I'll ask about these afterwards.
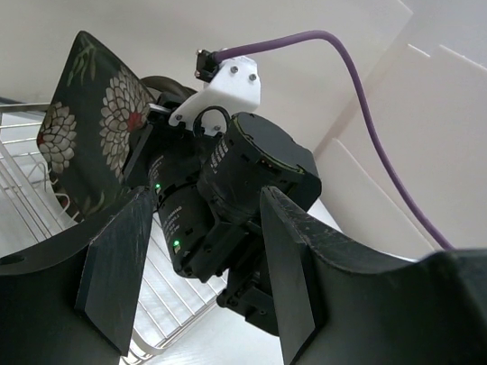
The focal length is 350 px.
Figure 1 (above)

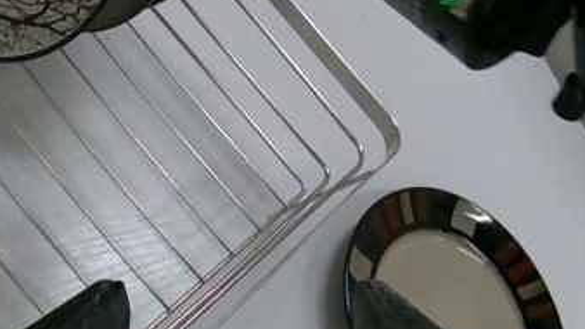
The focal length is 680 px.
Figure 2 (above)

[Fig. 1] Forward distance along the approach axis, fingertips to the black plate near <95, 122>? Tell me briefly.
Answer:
Roughly 22.3 centimetres.
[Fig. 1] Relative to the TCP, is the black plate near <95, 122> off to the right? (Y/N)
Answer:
N
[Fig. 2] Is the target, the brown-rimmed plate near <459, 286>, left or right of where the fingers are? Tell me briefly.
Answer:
Pretty sure it's right.
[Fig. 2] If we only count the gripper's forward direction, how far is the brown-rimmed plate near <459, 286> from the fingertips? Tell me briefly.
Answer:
21.7 centimetres from the fingertips.
